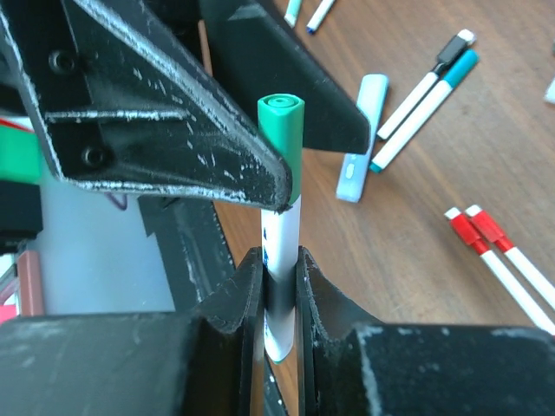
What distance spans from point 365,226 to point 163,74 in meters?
0.257

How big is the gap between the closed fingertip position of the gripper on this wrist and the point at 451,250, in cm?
18.5

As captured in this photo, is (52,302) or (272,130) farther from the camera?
(52,302)

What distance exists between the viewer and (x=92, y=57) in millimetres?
102

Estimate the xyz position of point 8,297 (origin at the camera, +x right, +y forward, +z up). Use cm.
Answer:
(-59.4, 72.4, -18.1)

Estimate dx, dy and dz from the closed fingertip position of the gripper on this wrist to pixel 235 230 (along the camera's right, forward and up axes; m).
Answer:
(-0.056, 0.255, -0.002)

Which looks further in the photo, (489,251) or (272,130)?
(489,251)

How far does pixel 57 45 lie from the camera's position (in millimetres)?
102

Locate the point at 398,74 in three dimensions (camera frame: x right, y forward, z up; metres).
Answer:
(0.105, 0.313, 0.129)

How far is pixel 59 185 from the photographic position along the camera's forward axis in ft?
2.156

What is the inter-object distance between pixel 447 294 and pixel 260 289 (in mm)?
226

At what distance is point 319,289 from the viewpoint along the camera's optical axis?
0.095 m

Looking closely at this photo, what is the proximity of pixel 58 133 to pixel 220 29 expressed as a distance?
0.073 meters

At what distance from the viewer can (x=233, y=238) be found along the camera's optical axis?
15.92 inches

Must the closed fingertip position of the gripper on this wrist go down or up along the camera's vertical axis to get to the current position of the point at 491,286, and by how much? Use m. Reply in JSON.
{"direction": "down", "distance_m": 0.038}

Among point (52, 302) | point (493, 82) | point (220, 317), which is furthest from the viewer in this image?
point (52, 302)

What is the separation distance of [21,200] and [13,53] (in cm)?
71.0

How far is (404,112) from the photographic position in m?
0.299

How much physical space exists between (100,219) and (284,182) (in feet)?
1.861

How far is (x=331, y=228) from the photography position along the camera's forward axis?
13.20 inches

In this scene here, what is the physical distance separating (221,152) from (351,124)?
0.055 m

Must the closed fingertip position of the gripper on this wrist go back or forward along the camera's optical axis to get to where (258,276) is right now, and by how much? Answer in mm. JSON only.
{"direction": "back", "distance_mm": 42}

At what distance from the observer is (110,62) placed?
3.86 inches

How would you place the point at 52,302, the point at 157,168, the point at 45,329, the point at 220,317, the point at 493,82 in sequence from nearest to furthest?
1. the point at 45,329
2. the point at 220,317
3. the point at 157,168
4. the point at 493,82
5. the point at 52,302

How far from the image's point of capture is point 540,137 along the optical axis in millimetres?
248

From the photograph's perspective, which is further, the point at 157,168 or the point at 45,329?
the point at 157,168

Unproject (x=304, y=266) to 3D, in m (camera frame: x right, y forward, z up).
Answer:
(0.007, 0.117, -0.018)
